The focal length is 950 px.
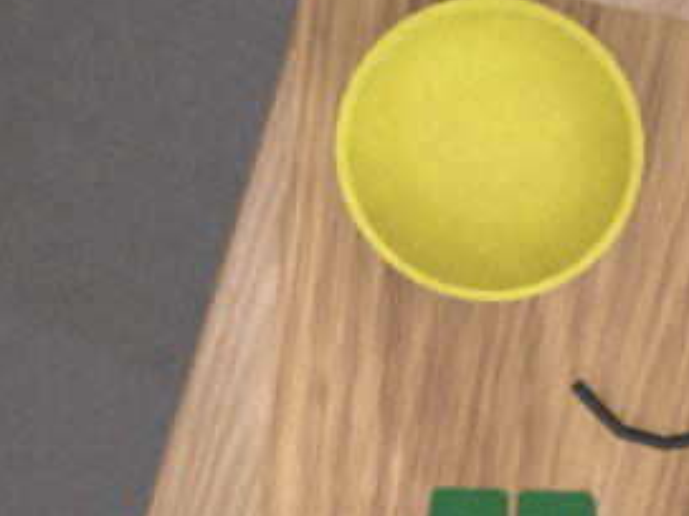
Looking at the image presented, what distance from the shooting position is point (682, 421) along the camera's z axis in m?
0.298

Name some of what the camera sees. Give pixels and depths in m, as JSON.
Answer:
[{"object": "bowl", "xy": [490, 147], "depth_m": 0.275}]

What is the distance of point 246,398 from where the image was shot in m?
0.321

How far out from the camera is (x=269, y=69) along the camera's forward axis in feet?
3.730

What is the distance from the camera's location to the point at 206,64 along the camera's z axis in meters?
1.148

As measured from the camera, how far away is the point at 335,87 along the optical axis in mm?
281

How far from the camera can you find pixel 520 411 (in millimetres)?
306
